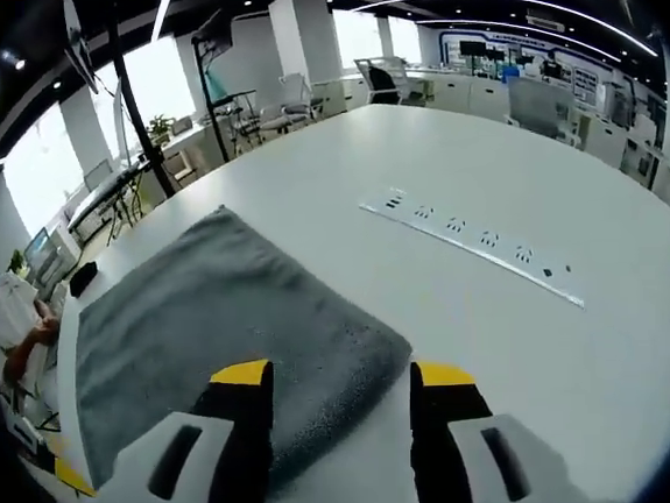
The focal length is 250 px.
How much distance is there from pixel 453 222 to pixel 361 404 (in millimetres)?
212

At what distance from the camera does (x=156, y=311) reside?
230mm

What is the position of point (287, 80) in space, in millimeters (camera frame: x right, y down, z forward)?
(-630, -2250, 2650)

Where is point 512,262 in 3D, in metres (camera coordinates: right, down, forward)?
(0.175, 0.010, 0.199)

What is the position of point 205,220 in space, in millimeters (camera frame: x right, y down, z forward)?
(-205, -50, 353)

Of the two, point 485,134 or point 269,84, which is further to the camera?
point 269,84

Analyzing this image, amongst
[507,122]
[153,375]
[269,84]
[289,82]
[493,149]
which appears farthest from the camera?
[269,84]

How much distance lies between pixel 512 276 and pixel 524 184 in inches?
8.36

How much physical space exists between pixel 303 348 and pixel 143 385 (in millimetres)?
173

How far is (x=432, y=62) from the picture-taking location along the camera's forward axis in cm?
449.0

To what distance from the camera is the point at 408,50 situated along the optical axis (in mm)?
4365

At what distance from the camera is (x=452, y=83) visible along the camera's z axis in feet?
5.824

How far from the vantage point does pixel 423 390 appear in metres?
0.079

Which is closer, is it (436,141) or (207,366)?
(207,366)

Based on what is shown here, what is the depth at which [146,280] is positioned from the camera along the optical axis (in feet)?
0.915

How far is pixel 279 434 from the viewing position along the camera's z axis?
12.6cm

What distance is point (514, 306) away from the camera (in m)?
0.165

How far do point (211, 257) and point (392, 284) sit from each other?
8.55 inches

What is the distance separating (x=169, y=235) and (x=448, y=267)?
1.385ft

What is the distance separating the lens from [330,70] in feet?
11.209

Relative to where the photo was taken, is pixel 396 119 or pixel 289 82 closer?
pixel 396 119

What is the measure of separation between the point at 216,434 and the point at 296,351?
0.416 feet

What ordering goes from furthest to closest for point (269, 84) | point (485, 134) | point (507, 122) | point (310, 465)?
point (269, 84) > point (507, 122) > point (485, 134) > point (310, 465)
